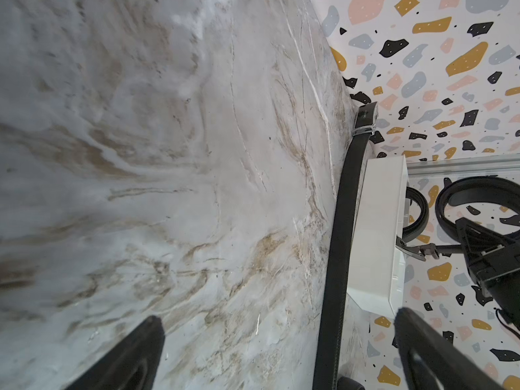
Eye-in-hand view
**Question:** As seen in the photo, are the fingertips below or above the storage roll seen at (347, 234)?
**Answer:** Below

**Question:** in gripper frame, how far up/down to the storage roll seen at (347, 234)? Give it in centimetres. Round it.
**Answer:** Down 13 cm

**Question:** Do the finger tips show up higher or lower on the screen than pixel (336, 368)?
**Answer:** Higher

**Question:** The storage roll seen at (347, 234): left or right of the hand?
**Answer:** Right

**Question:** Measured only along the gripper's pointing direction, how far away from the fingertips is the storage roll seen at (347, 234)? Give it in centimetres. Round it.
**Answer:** ~24 cm

